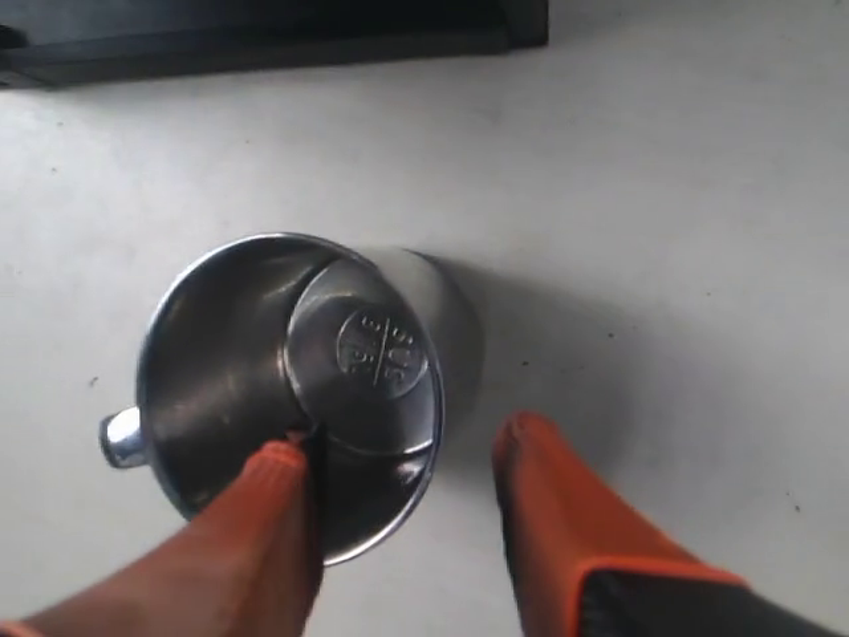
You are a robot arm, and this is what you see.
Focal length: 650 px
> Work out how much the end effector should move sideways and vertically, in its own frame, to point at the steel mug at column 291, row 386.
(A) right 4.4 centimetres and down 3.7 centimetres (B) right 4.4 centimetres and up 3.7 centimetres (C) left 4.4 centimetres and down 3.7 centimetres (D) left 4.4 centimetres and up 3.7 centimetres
C
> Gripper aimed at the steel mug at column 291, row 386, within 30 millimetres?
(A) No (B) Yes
A
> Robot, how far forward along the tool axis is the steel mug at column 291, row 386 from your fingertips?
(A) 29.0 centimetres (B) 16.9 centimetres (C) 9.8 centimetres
C
